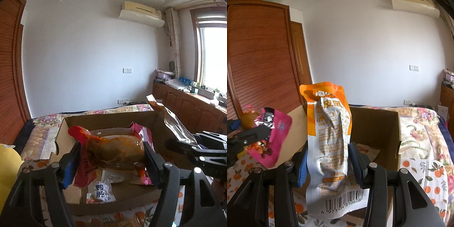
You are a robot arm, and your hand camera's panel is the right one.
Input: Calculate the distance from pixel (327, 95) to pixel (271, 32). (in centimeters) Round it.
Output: 108 cm
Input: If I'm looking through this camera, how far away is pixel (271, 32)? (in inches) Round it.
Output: 25 in
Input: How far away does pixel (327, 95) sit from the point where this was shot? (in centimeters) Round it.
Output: 13 cm
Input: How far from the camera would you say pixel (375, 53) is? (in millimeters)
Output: 1505 mm
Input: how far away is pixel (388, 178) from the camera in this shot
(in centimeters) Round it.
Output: 6 cm
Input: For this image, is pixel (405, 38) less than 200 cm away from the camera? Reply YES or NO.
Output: YES
